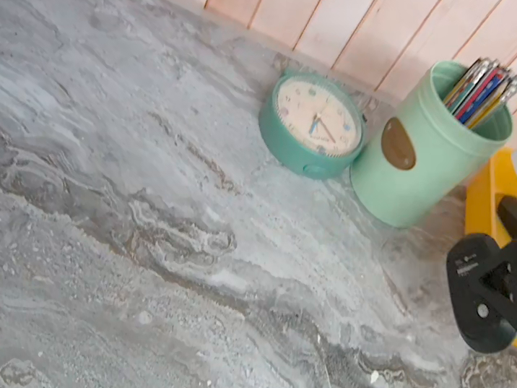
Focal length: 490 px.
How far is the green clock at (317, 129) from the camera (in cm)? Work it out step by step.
True size ≈ 11.6 cm
Edge pixels: (267, 98), (357, 155)
Size in the image = √((357 - 267)² + (155 - 98)²) = 107 px
Depth = focal length × true size / size in the image = 490 × 11.6 / 107 = 53.1 cm
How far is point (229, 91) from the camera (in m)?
0.564
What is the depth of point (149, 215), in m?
0.437
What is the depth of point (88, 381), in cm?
34.7
